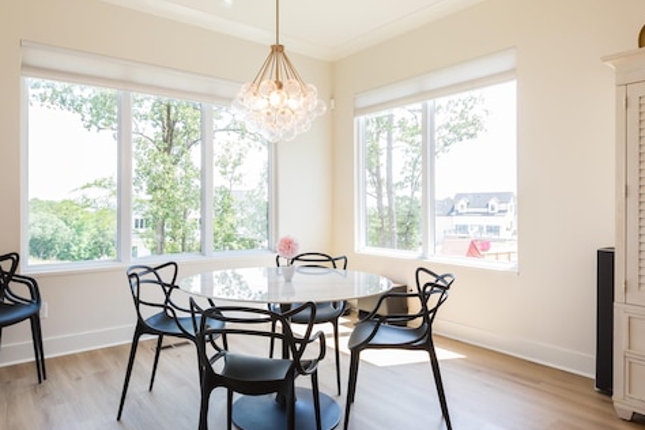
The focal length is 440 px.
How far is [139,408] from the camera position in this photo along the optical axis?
244 cm

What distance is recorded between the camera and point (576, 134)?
320cm

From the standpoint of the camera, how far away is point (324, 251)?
5095mm

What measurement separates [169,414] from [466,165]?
3059 millimetres

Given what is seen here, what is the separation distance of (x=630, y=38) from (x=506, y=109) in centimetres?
91

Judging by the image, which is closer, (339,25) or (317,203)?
(339,25)

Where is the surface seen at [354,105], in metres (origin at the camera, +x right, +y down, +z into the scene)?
(0.33, -1.19, 4.84)

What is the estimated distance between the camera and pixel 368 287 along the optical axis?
7.79 ft

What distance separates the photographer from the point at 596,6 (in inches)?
122

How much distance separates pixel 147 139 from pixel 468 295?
10.3ft

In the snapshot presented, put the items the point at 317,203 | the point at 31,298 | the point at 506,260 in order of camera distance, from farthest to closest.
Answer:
the point at 317,203 > the point at 506,260 > the point at 31,298

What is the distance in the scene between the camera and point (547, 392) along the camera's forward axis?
2.86 metres

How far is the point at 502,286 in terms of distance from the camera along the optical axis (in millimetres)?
3654

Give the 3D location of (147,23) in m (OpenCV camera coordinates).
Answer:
(-1.50, -1.64, 3.65)

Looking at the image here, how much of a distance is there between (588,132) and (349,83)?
246 cm

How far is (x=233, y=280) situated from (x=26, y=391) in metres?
1.51

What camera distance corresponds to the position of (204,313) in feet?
5.52

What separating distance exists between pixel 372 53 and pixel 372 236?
1909 mm

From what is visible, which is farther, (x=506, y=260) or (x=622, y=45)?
(x=506, y=260)

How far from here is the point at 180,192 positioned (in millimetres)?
4026

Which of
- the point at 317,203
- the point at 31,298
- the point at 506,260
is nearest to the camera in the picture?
the point at 31,298

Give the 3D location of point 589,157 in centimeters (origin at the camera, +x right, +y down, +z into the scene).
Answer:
(179, -39, 314)

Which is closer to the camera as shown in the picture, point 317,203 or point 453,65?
point 453,65
